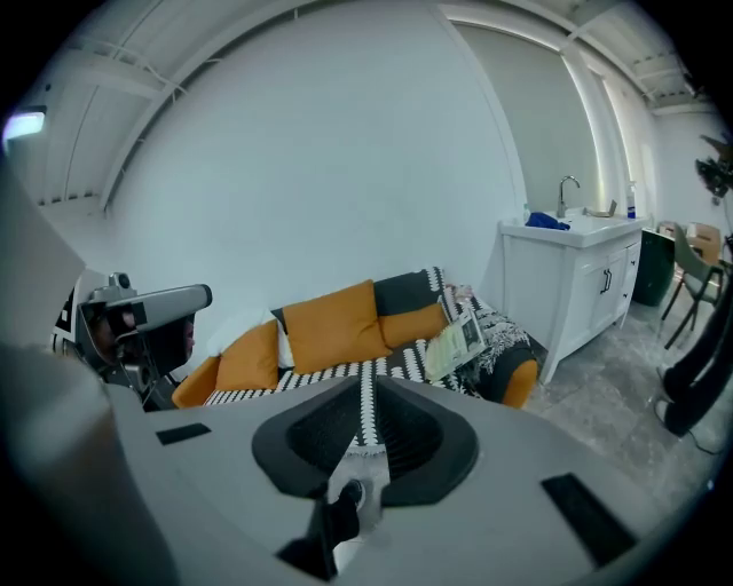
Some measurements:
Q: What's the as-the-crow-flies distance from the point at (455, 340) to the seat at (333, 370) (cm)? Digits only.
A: 55.2
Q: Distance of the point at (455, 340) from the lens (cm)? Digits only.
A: 53.0
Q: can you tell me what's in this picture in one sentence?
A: a fisheye view of a bright room with a cushioned sofa against a plain wall, a sink cabinet to its right, and someone's legs at the right edge.
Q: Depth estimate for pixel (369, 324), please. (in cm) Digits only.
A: 77.7
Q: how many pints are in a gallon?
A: 8 pints
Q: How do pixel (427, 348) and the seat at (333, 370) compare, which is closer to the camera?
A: pixel (427, 348)
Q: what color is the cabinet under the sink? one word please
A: white
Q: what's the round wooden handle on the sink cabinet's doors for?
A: the door handles are actually dark and bar-shaped, and they're for pulling the doors open.
